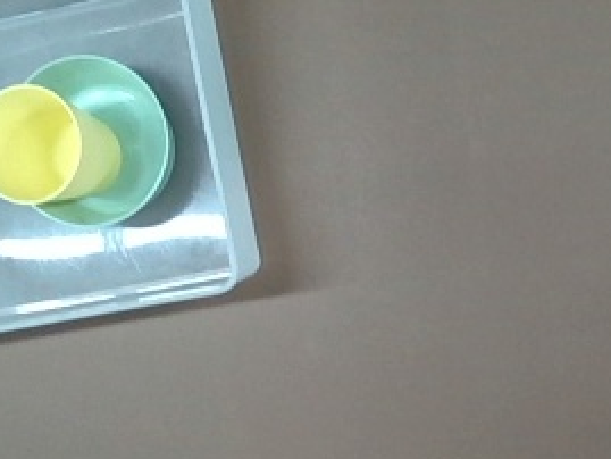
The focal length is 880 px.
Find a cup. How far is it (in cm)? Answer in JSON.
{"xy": [42, 151], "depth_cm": 61.9}
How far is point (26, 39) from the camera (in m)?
0.658
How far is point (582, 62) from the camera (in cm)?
63.4
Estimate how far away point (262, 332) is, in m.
0.666
